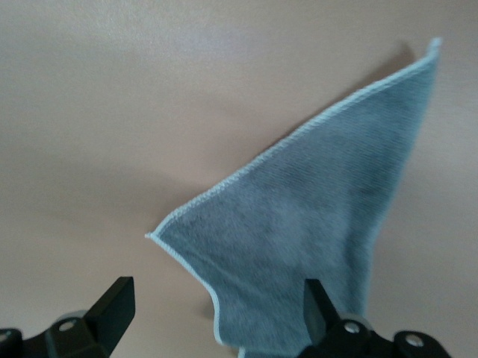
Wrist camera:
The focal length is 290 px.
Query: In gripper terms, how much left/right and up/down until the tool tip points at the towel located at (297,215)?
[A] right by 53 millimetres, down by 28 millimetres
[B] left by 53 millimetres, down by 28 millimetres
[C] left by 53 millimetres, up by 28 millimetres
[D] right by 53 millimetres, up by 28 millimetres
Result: D
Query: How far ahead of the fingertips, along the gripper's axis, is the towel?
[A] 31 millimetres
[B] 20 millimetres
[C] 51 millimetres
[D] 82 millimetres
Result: C
